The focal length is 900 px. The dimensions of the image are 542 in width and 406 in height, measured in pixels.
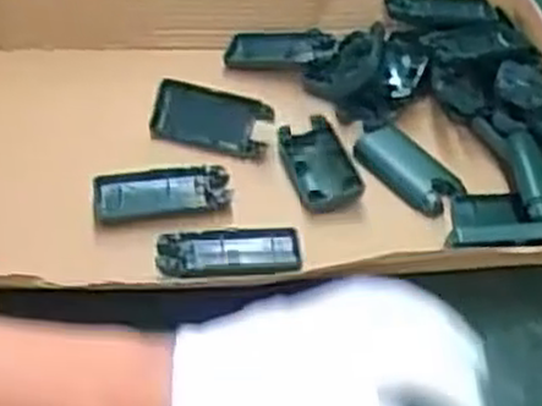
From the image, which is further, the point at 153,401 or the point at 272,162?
the point at 272,162

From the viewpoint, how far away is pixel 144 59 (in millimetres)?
792

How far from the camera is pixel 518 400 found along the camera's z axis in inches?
20.57

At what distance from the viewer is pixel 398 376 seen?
1.273 ft

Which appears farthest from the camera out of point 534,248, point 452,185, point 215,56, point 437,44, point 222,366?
point 215,56

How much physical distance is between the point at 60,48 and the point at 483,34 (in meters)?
0.357

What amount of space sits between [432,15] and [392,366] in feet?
1.428

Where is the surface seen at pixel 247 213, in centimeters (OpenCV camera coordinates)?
(-1.6, 0.8, 64.5)

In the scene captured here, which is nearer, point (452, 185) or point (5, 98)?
point (452, 185)

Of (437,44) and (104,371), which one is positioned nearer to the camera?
(104,371)

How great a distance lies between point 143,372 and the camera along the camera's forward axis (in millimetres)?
413

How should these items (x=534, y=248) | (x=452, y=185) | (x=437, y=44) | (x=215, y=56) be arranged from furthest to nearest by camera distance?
(x=215, y=56), (x=437, y=44), (x=452, y=185), (x=534, y=248)

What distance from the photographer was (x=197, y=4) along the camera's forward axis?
30.58 inches

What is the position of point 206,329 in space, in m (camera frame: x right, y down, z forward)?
(-0.030, 0.059, 0.421)

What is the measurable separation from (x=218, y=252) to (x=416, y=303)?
216mm

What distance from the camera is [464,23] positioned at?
0.743 metres

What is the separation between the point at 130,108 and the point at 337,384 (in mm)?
466

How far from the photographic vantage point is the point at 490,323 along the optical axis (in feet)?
1.853

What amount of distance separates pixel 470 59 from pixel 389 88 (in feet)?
0.236

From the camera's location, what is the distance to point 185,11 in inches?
30.67

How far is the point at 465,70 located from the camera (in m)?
0.741

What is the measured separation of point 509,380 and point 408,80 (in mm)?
301

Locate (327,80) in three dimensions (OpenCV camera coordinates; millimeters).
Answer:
(46, -99, 733)
